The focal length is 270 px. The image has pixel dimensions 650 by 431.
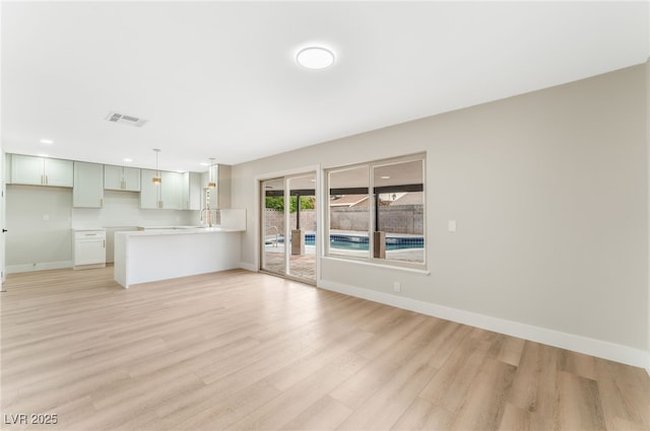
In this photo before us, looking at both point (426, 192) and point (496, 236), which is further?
point (426, 192)

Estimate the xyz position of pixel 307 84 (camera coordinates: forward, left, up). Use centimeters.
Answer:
(265, 17, 126)

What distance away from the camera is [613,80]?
2400 millimetres

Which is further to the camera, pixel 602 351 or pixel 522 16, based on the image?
pixel 602 351

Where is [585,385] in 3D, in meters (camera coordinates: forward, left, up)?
(2.04, -1.93, -1.27)

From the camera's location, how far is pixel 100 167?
6.73 m

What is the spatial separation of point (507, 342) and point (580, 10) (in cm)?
275

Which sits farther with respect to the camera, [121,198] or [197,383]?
[121,198]

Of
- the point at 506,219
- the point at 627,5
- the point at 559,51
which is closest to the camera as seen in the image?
the point at 627,5

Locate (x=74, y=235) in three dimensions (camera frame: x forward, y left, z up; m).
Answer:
(6.27, 5.71, -0.46)

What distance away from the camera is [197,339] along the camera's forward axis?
280 cm

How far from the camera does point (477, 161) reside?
10.3 feet

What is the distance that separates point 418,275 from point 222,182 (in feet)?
16.9

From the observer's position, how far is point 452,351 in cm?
256

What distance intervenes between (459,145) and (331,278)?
278 cm

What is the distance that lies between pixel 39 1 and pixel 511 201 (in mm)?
4060

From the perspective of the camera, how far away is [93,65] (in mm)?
2324

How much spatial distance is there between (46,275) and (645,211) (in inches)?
361

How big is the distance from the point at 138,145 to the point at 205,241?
228cm

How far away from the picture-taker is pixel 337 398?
1901 mm

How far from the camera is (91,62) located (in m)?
2.28

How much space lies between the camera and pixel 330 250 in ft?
15.9

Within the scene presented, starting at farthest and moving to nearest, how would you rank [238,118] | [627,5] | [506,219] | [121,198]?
[121,198], [238,118], [506,219], [627,5]
